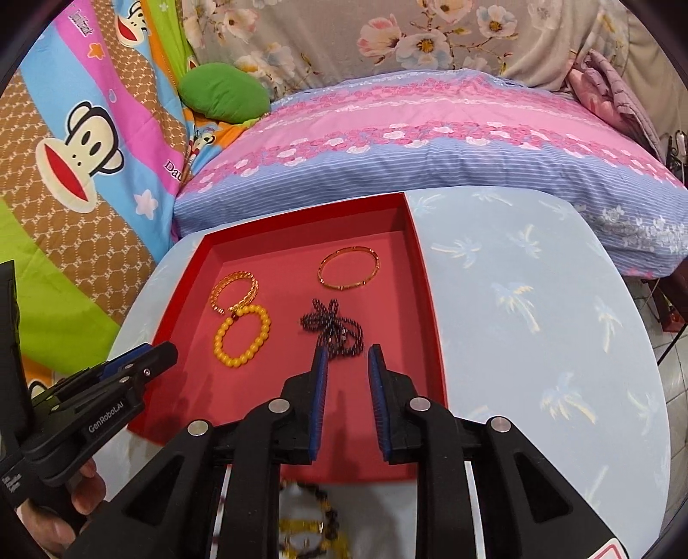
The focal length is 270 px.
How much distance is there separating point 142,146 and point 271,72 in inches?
28.56

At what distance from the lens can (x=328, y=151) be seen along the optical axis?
1.308ft

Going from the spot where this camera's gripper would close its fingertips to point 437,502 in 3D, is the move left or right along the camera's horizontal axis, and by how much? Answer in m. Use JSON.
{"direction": "right", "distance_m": 0.019}

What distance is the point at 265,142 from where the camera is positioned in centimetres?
52.1

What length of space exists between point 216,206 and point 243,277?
0.22 m

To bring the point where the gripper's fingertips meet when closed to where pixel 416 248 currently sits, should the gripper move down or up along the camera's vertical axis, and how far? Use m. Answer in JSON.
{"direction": "up", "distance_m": 0.069}

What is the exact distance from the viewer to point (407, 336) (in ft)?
0.66

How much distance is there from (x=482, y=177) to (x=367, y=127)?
0.25 meters

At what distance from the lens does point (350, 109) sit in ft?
1.88

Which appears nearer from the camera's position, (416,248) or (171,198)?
(416,248)

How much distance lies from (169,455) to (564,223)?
38.1 centimetres

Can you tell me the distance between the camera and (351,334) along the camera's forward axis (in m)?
0.21

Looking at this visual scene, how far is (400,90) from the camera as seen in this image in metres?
0.65

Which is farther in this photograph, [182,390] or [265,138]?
[265,138]

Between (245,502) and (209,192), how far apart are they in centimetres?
49.9

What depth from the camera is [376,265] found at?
25.4 cm

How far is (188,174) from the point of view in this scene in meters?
0.51

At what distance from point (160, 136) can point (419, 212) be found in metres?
0.58

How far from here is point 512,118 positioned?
39.8 cm

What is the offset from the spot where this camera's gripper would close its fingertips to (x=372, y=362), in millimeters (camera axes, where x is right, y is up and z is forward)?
(10, 7, -25)

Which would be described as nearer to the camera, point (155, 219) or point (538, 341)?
point (538, 341)

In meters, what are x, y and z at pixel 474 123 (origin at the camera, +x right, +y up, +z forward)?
(0.245, 0.315, 0.390)

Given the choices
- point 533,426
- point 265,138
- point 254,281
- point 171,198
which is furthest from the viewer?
point 265,138

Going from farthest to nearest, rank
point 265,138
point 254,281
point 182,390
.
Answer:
point 265,138 > point 254,281 > point 182,390

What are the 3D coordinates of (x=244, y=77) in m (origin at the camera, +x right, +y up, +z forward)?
(-0.358, 0.757, 0.676)

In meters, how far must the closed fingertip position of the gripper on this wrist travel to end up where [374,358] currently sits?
0.03

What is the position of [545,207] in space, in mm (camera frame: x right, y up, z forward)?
(254, 104, 255)
